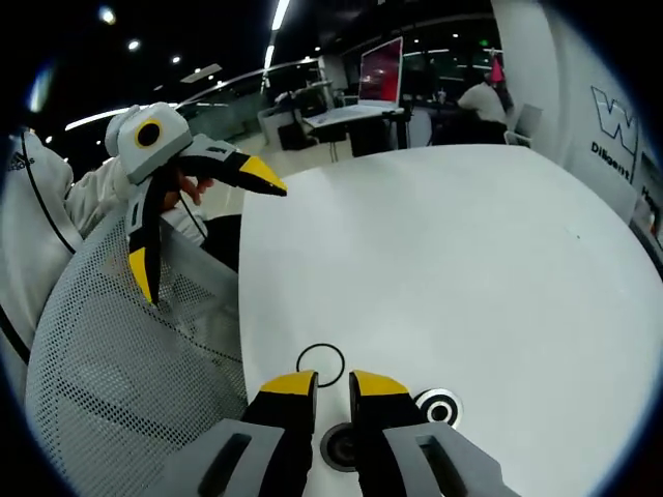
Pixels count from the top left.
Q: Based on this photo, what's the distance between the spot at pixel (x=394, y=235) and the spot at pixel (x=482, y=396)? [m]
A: 0.224 m
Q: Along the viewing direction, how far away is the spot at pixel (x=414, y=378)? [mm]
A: 158 mm
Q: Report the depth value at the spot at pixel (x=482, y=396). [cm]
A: 13.0 cm
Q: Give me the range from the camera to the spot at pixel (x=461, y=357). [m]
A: 0.160 m
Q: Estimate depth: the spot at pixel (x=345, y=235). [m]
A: 0.303 m
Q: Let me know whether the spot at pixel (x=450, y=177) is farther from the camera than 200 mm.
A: yes
